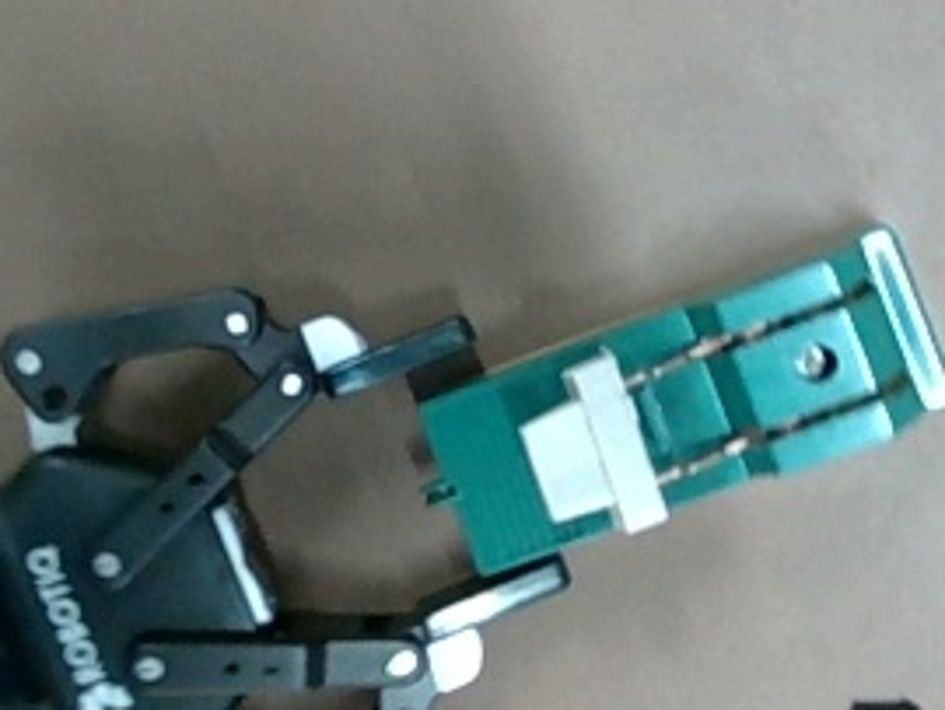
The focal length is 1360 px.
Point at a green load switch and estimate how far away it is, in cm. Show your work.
Pixel: (803, 368)
Edge pixels: (432, 501), (924, 319)
Size in the image = sqrt((924 - 432)**2 + (501 - 319)**2) = 525 px
Actual size ~ 12.1 cm
Distance = focal length * actual size / size in the image = 1360 * 12.1 / 525 = 31.3 cm
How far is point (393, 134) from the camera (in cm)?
34.8
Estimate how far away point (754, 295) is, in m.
0.295
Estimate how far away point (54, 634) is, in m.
0.307
